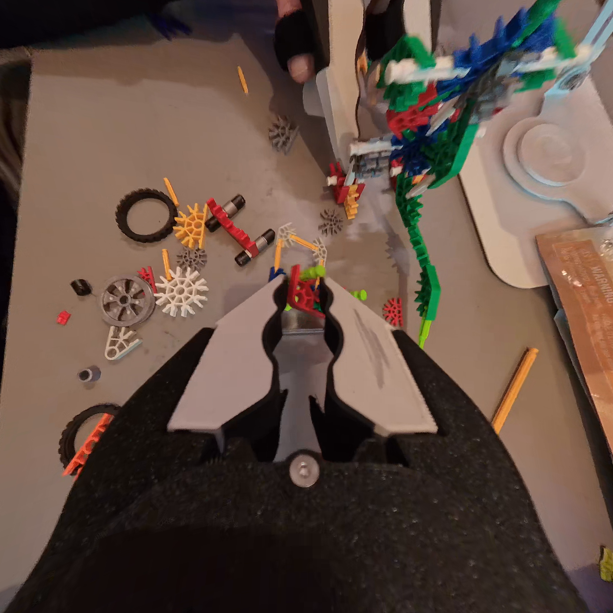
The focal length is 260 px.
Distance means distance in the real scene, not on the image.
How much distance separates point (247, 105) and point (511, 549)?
1.006ft

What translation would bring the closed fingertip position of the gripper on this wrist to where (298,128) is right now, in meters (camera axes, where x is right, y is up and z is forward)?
(-0.007, 0.143, 0.076)

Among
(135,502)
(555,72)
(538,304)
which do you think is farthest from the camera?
(538,304)

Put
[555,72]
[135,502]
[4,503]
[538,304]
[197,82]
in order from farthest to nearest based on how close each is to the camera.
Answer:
[197,82]
[538,304]
[4,503]
[555,72]
[135,502]

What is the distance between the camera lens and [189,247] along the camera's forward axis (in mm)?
201

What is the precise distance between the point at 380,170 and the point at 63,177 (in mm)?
251

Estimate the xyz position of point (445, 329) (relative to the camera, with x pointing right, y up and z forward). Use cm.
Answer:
(11.1, -1.8, 20.6)

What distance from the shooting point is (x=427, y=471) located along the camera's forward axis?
0.055m

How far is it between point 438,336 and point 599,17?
0.266 metres

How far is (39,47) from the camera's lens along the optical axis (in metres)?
0.230

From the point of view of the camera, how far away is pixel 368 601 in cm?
3.7

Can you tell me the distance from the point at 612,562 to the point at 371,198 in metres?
0.309

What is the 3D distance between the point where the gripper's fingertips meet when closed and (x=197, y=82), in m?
0.230

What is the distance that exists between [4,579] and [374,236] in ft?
1.099

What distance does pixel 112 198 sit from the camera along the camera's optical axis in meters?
0.209

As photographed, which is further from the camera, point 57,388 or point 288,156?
point 288,156

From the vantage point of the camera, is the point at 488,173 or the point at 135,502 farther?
the point at 488,173

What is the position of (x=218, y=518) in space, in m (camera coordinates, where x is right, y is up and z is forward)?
(-0.015, -0.037, 0.045)

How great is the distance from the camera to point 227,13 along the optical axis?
25.2cm

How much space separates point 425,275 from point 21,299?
294mm

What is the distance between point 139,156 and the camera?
0.217 meters

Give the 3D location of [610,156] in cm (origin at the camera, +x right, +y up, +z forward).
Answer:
(28.6, 14.1, 24.2)

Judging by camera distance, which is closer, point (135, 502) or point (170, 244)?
point (135, 502)

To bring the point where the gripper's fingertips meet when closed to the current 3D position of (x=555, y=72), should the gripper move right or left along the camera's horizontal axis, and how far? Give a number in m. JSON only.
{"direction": "right", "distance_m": 0.107}

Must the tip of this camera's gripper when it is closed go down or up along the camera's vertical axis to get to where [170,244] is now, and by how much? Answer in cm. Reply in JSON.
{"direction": "up", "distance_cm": 3.5}

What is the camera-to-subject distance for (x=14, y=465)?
168 millimetres

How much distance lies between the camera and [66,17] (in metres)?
0.215
